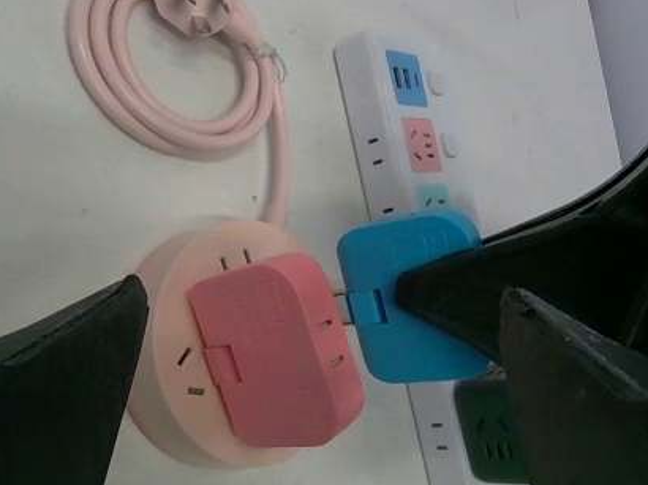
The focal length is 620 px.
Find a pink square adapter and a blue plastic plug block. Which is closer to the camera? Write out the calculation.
Pink square adapter: at (278, 356), depth ~ 20.4 cm
Blue plastic plug block: at (405, 348), depth ~ 24.1 cm
Depths: 20.4 < 24.1
Answer: pink square adapter
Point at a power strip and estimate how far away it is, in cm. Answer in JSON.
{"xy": [395, 90], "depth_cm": 36.5}
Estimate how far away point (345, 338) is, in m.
0.207
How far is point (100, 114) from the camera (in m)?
0.253
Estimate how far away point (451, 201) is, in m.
0.386
